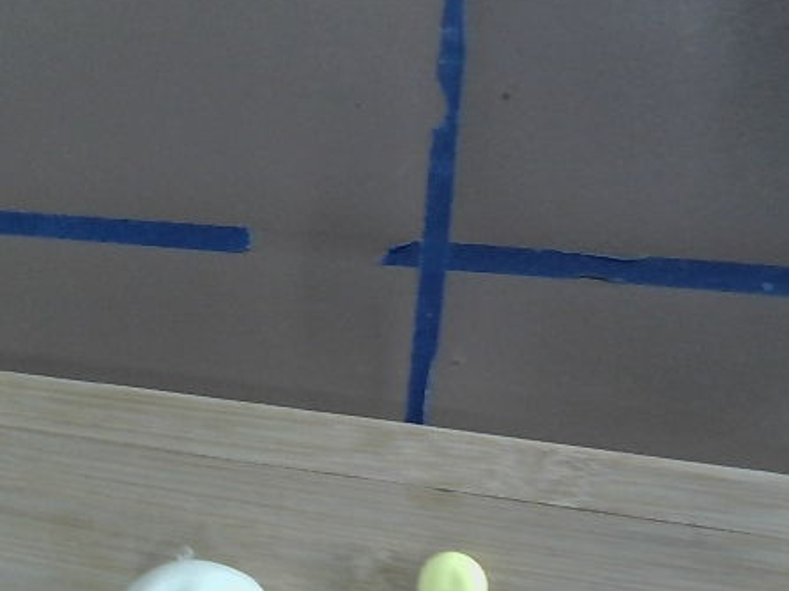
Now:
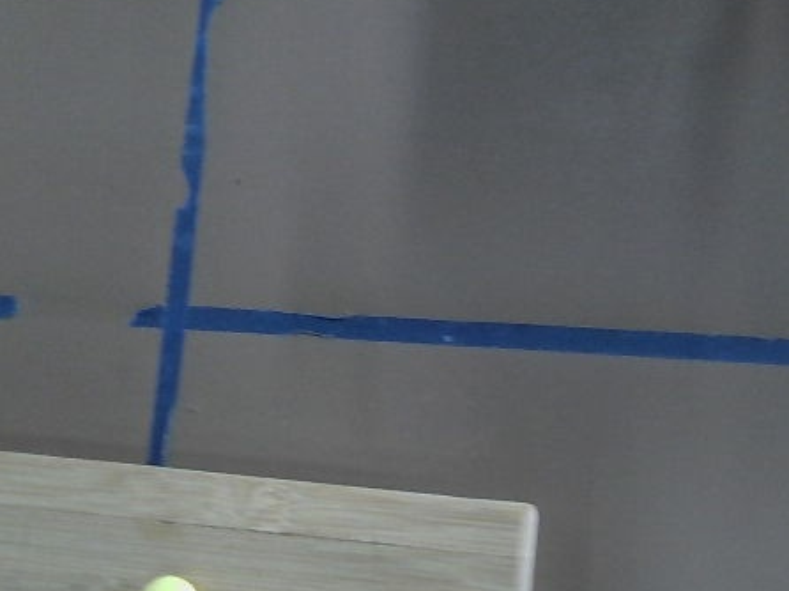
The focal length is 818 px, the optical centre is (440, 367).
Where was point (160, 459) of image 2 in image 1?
[421, 416]
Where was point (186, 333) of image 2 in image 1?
[447, 274]
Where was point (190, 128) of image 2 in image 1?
[446, 32]
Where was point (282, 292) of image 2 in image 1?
[566, 225]
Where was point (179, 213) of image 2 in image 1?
[436, 134]
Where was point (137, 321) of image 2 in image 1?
[389, 259]
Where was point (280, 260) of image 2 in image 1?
[564, 187]
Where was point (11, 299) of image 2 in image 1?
[246, 235]
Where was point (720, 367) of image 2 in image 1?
out of view
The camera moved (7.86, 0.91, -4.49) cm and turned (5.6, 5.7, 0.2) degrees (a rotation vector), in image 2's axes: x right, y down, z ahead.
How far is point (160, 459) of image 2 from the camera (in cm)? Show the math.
In image 1: (421, 416)
Lens distortion: small
Corrected for the turn = (421, 416) rotated by (-5.6, -5.7, -0.2) degrees = (339, 498)
Parallax in x = 339 - 160 = 179 px
Pixels from centre = 339 - 440 = -101 px
Depth = (focal length × move right - pixels from centre × move ahead) / parallax = (818 × 7.86 - (-101) × (-4.49)) / 179 = (6429.48 - 453.49) / 179 = 5975.99 / 179 = 33.4 cm
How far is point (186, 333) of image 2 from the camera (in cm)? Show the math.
In image 1: (447, 274)
Lens distortion: small
Corrected for the turn = (447, 274) rotated by (-5.6, -5.7, -0.2) degrees = (365, 354)
Parallax in x = 365 - 186 = 179 px
Pixels from centre = 365 - 440 = -75 px
Depth = (focal length × move right - pixels from centre × move ahead) / parallax = (818 × 7.86 - (-75) × (-4.49)) / 179 = (6429.48 - 336.75) / 179 = 6092.73 / 179 = 34.0 cm
